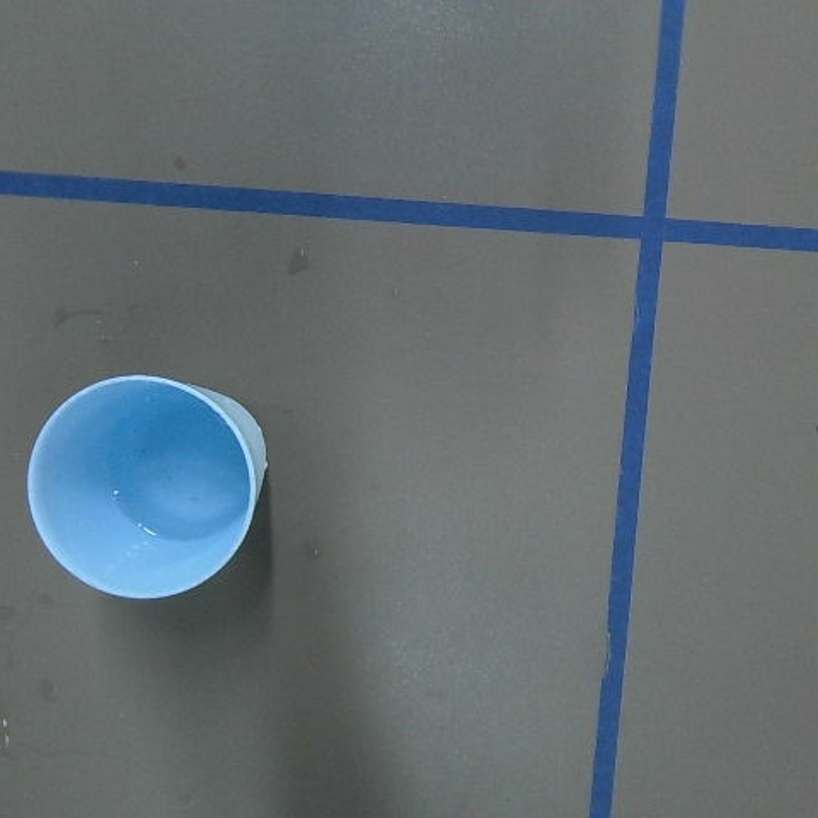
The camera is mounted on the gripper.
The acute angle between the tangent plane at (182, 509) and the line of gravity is 85 degrees.
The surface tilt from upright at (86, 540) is 2 degrees.
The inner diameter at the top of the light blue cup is 7.2 centimeters.
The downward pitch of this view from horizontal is 85 degrees.
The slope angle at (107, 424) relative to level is 83 degrees.
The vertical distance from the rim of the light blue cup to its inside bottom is 7.4 centimeters.
